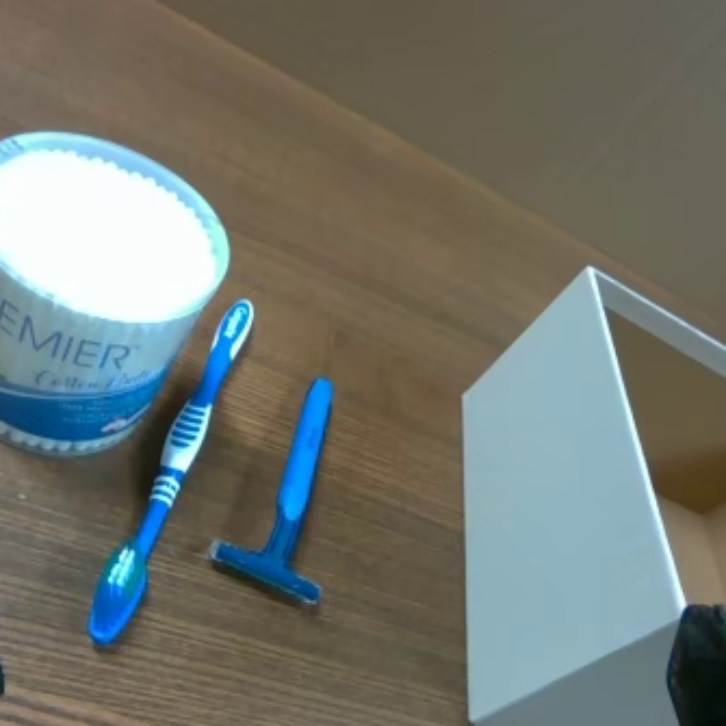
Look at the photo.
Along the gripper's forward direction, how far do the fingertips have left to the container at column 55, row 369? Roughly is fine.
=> 0.13 meters
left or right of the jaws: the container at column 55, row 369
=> Left
